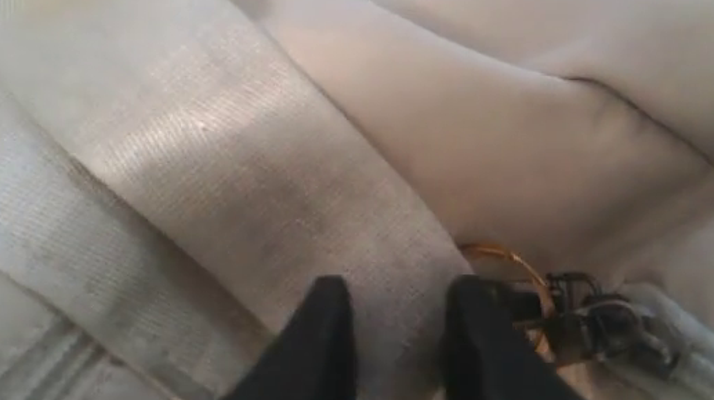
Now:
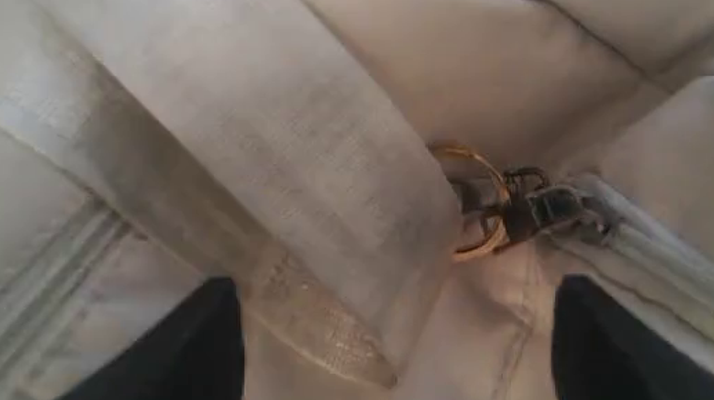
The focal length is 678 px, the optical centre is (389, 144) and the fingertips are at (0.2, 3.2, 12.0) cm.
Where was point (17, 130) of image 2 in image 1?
out of view
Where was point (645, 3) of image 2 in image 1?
out of view
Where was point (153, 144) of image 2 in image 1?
[136, 251]
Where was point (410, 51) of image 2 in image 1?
[437, 139]
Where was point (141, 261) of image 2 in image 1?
[117, 393]
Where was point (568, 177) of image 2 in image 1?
[624, 284]
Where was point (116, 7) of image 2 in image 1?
[99, 96]
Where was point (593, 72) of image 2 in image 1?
[652, 161]
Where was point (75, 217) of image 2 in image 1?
[36, 343]
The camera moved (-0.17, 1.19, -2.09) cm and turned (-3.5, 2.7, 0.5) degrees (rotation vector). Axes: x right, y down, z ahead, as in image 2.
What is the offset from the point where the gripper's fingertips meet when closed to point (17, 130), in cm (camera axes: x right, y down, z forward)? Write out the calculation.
Same point in image 1: out of view, so can't triangulate
Depth by eye ≈ 12.9 cm
Right of the camera = (x - centre x) × depth / focal length = (17 - 389) × 12.9 / 678 = -7.1 cm
Down from the camera = (y - centre y) × depth / focal length = (130 - 144) × 12.9 / 678 = -0.3 cm
From the fingertips = (right, down, depth) - fingertips = (-7.1, -0.3, 12.9) - (0.2, 3.2, 12.0) = (-7.3, -3.5, 0.9) cm
Between the fingers? no
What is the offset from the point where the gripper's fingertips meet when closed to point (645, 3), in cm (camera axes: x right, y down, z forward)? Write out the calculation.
Same point in image 1: out of view, so can't triangulate
Depth by eye ≈ 15.7 cm
Right of the camera = (x - centre x) × depth / focal length = (645 - 389) × 15.7 / 678 = 5.9 cm
Down from the camera = (y - centre y) × depth / focal length = (3 - 144) × 15.7 / 678 = -3.3 cm
From the fingertips = (right, down, depth) - fingertips = (5.9, -3.3, 15.7) - (0.2, 3.2, 12.0) = (5.7, -6.5, 3.7) cm
Between the fingers? no
